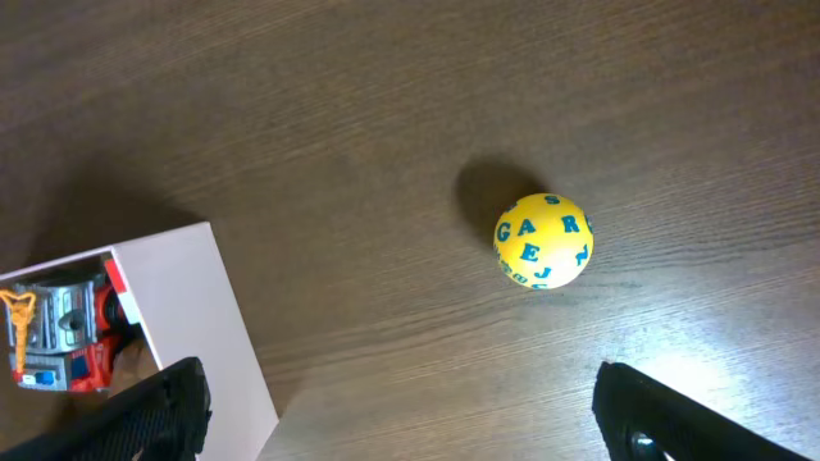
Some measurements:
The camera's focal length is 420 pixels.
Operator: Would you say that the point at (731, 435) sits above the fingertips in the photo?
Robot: no
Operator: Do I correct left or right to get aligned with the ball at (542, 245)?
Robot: right
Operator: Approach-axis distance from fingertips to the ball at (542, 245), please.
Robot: 16.2 centimeters
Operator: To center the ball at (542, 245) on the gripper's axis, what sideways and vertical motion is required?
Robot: right by 8.5 centimeters, then down by 4.7 centimeters
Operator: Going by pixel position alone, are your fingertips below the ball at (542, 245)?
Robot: yes
